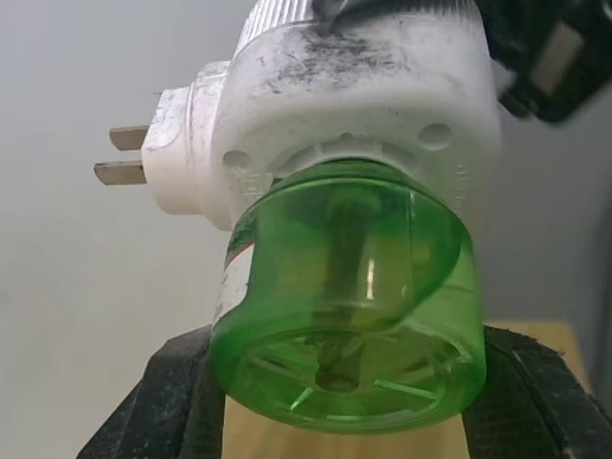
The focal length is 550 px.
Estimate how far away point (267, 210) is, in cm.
8.1
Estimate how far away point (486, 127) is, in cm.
8.8
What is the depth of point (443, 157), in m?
0.09
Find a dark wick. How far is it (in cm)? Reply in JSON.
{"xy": [345, 319], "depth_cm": 6.9}
